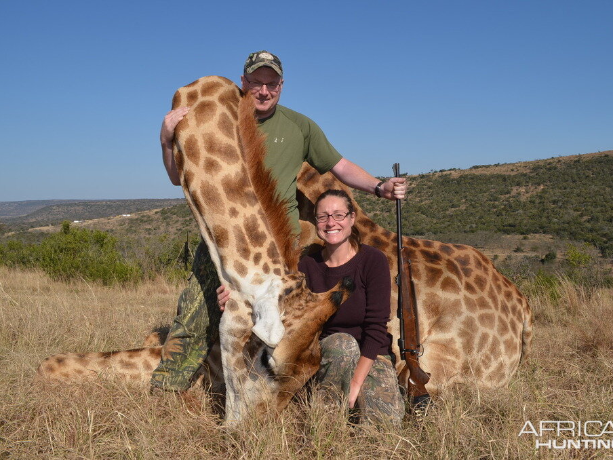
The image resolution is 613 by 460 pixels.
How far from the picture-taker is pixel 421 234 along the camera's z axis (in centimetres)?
2320

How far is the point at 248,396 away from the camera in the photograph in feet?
9.51

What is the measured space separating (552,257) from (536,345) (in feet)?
41.9

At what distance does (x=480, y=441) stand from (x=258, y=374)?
1339mm

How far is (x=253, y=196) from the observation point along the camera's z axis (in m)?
3.25

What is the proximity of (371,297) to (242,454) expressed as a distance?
1.33 meters

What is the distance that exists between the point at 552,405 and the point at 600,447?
54 cm

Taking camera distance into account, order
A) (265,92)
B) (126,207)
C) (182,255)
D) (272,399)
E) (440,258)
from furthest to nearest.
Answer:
1. (126,207)
2. (182,255)
3. (440,258)
4. (265,92)
5. (272,399)

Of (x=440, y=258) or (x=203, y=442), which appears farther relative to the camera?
(x=440, y=258)

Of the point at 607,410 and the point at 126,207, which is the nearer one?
the point at 607,410

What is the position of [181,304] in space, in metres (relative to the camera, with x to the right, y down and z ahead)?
(-1.00, 0.60, 4.04)

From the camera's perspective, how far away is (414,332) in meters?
3.82

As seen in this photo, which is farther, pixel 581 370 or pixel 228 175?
pixel 581 370

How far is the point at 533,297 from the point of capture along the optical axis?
7.84 m

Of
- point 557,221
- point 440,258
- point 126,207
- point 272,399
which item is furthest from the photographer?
point 126,207

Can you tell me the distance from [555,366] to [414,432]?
2.37 meters

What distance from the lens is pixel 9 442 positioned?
2936 millimetres

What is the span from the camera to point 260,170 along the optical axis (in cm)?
331

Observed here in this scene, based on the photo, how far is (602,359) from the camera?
15.3 ft

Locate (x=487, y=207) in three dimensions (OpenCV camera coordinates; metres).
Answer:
(11.47, -1.40, 31.71)

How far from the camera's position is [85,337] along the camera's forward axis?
5282 mm

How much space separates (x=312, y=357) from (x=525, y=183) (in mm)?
38542

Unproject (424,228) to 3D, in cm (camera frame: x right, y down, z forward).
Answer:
(584, -5, 2492)
